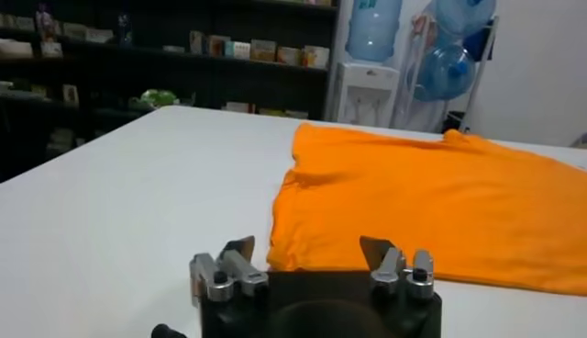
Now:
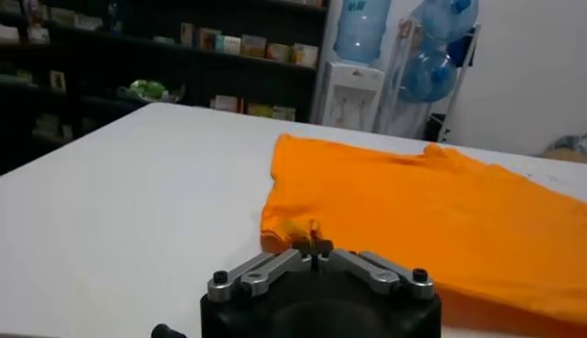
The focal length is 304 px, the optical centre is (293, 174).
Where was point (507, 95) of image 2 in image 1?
[528, 89]
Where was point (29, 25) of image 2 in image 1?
[42, 40]
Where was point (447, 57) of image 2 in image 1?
[464, 51]
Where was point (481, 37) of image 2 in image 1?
[499, 30]
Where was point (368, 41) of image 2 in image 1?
[381, 39]
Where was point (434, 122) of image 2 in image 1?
[452, 120]
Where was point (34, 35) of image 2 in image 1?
[47, 49]
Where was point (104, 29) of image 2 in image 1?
[114, 41]
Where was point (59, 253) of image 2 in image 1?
[61, 269]
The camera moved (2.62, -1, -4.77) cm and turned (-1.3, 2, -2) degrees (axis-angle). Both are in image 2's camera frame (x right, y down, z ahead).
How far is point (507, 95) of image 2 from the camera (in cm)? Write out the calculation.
Match in image 1: (528, 89)
Lens distortion: small
Without the rotation = (528, 89) rotated by (1.3, -2, 2) degrees = (516, 92)
Disparity in x = 516 - 507 = 9 px, too small to triangulate
Estimated depth ≈ 200.3 cm
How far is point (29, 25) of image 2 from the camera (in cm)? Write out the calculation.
Match in image 1: (42, 40)
Lens distortion: small
Without the rotation = (42, 40) rotated by (1.3, -2, 2) degrees = (26, 18)
Disparity in y = 18 - 25 = -7 px, too small to triangulate
Estimated depth ≈ 149.7 cm
